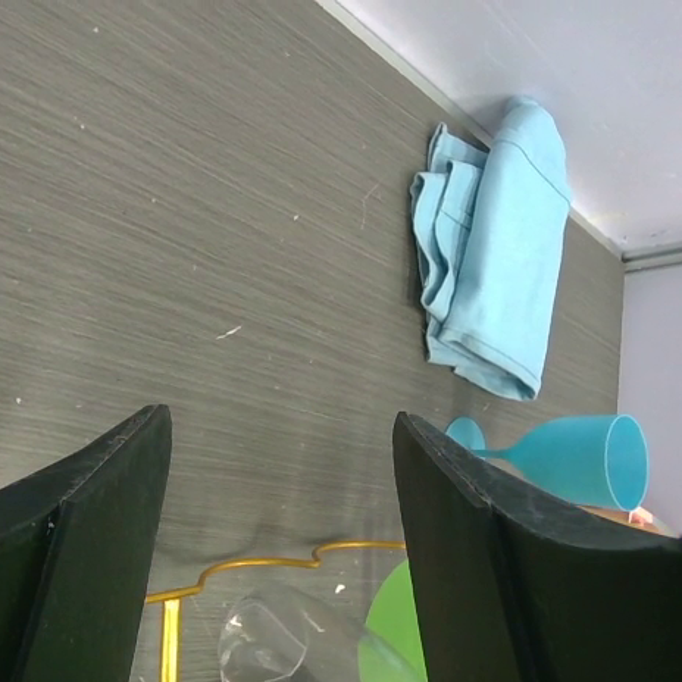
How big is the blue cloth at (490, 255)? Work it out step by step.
Actual size ≈ 25.9 cm
Edges: (490, 150), (490, 391)
Apparent size = 391 - 150 = 241 px
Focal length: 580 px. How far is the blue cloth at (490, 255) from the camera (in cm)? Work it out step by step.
Depth = focal length · actual size / apparent size = 580 · 25.9 / 241 = 62.3 cm
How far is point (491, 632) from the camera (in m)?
0.079
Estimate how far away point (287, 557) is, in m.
0.464
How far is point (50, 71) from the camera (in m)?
0.374
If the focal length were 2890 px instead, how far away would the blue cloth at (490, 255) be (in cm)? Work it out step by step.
Depth = focal length · actual size / apparent size = 2890 · 25.9 / 241 = 310.6 cm
